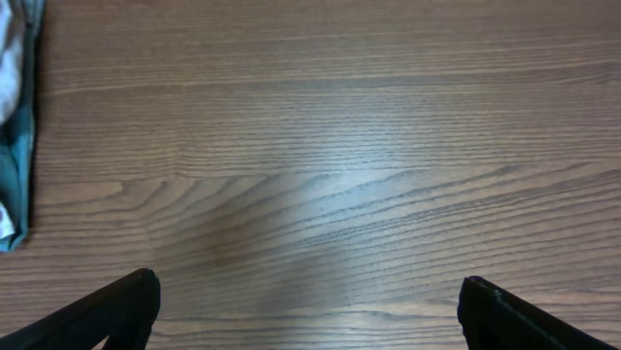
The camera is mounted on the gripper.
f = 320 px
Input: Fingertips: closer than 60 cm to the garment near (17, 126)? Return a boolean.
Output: true
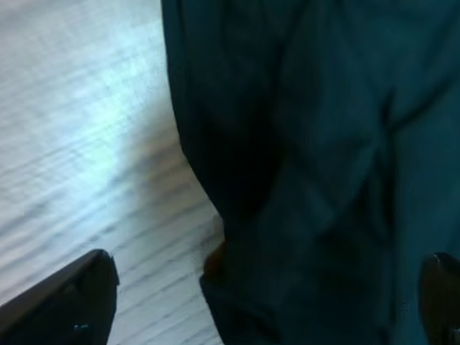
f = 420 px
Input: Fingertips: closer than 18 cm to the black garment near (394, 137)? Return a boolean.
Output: true
